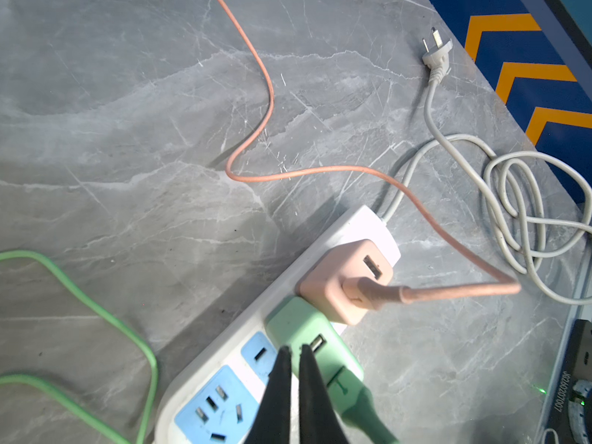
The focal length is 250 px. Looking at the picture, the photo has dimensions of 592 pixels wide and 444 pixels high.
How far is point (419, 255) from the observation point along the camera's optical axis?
244mm

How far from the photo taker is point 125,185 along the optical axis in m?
0.168

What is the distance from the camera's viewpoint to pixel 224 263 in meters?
0.180

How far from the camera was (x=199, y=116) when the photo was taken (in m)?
0.194

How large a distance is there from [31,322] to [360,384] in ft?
0.580

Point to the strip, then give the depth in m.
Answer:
(362,225), 0.191 m

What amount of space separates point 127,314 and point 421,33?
0.421 m

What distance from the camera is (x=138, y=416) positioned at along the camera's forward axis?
0.148 meters

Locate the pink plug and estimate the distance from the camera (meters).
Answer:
(334, 284), 0.124 meters

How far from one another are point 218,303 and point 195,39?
0.658 ft

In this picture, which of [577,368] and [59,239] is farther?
[577,368]

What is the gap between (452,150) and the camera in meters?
0.236

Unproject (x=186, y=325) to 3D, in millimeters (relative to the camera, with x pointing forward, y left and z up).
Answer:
(165, 72, -63)

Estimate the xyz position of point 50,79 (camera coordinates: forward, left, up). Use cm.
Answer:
(16.4, 16.2, 8.8)

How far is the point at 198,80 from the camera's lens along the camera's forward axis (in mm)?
200

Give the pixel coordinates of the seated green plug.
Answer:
(295,322)

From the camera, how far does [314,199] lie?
0.216 metres

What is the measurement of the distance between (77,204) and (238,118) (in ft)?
0.404

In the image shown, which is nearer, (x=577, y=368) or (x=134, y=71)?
(x=134, y=71)
